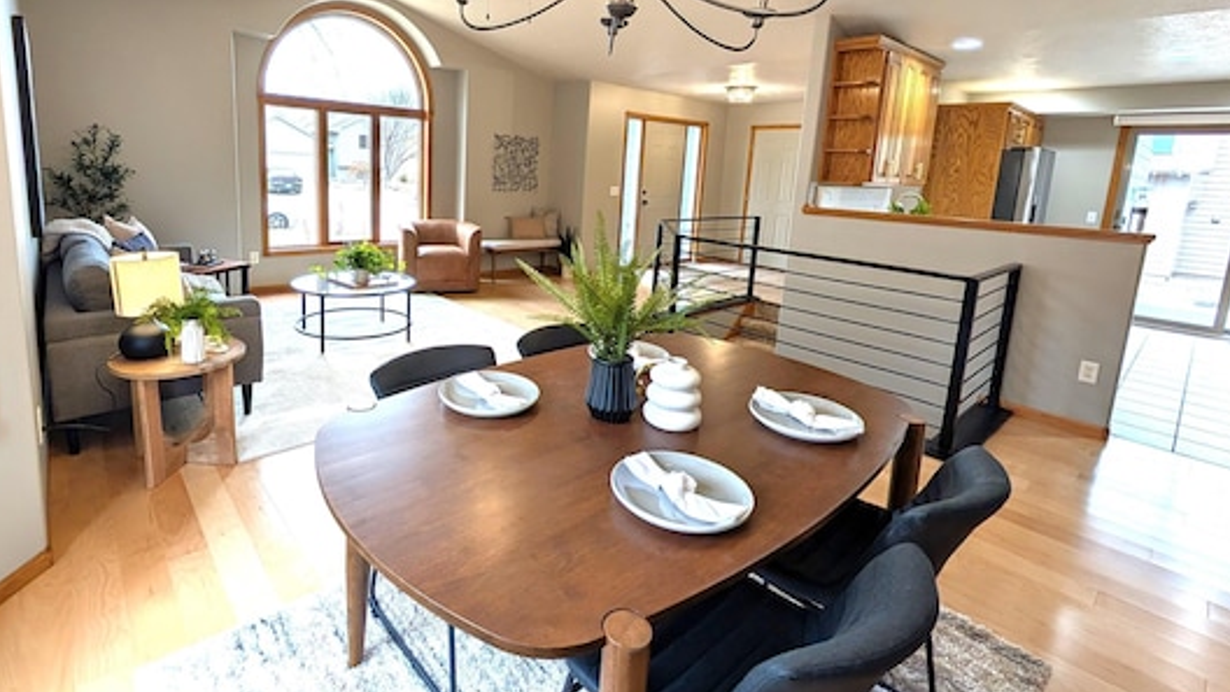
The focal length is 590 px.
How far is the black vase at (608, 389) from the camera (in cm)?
151.9
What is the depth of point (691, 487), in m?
1.198
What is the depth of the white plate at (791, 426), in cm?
153.1
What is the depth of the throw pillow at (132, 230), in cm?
427.0
